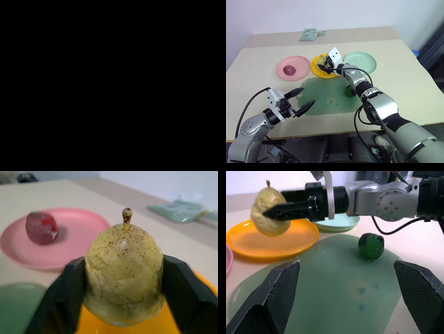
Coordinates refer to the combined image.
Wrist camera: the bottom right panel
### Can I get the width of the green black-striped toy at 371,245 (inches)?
2.0

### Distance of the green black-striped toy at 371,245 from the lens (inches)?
10.5

